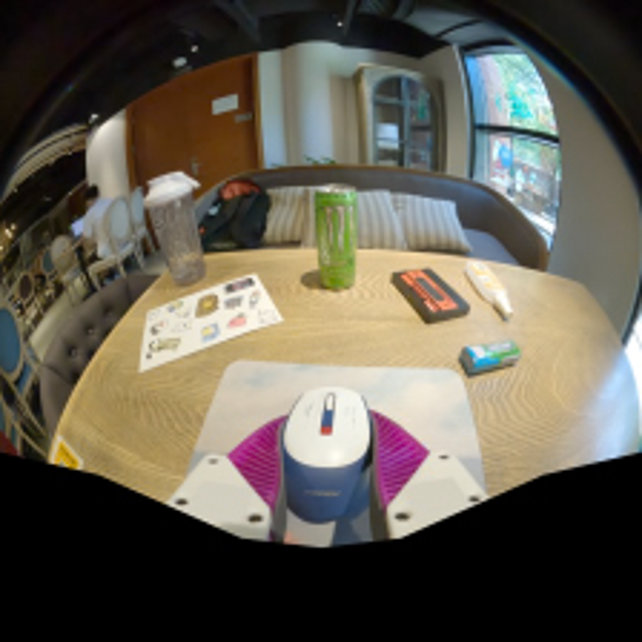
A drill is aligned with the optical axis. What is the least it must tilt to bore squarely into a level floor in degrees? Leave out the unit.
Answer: 50
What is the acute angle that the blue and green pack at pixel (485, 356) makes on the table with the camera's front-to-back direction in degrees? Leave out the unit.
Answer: 89
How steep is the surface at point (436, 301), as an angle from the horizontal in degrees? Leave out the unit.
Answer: 1
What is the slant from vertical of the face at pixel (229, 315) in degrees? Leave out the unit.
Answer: 89
